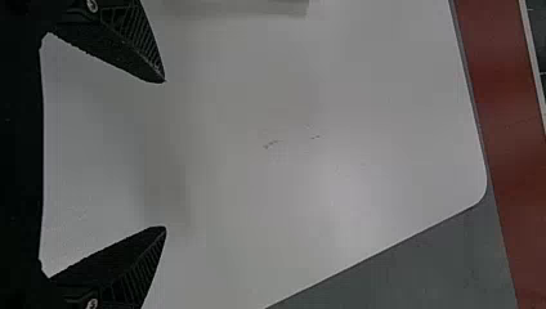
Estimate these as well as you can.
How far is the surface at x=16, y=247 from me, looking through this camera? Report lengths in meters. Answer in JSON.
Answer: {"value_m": 0.087}
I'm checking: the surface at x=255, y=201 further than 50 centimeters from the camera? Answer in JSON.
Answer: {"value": false}
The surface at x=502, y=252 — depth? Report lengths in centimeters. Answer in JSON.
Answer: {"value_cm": 184.8}
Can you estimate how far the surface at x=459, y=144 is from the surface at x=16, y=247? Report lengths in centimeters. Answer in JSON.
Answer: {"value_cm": 44.1}
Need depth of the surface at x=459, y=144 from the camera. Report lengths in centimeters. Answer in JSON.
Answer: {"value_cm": 37.7}
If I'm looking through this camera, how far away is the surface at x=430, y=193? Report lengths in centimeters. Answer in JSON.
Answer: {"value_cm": 34.6}
